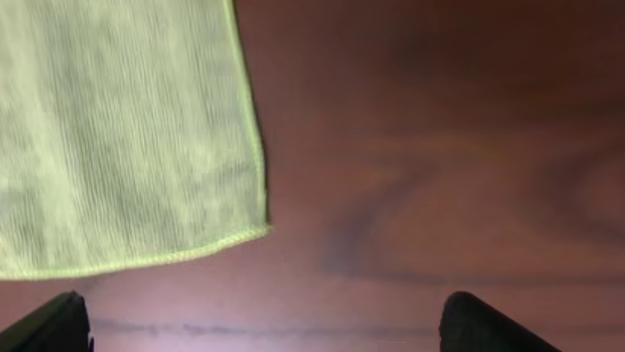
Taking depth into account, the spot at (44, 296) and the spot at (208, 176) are 0.107 metres apart.
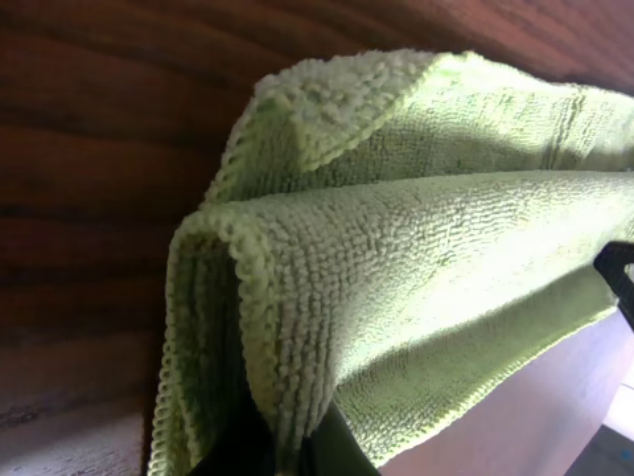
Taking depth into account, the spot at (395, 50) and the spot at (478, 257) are 0.063 metres apart.
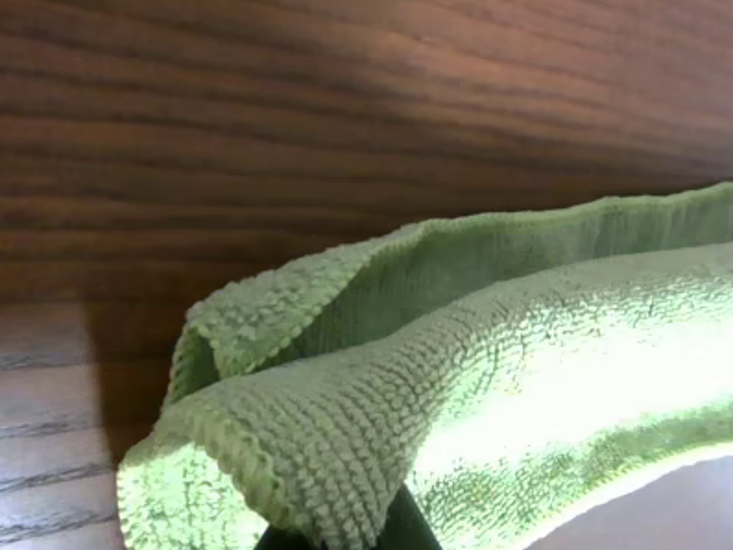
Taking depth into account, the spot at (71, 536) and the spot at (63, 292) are 0.048 metres apart.
